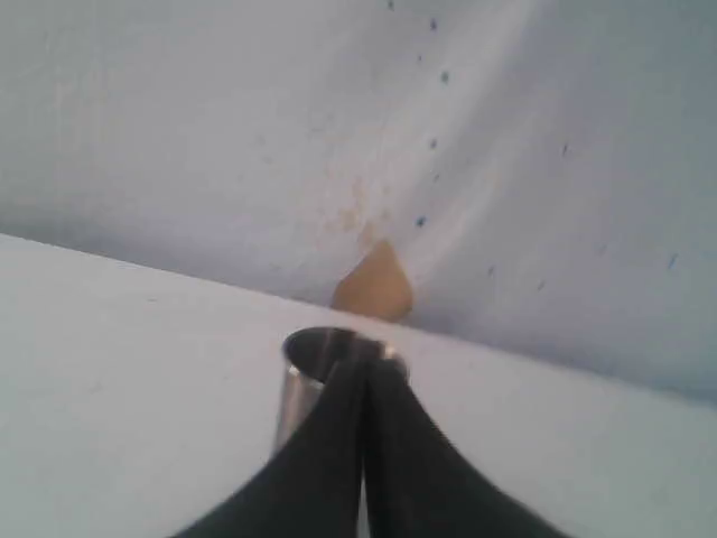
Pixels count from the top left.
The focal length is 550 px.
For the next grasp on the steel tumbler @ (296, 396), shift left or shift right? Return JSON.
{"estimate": "left"}
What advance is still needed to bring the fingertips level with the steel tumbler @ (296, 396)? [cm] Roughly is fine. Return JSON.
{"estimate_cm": 20}
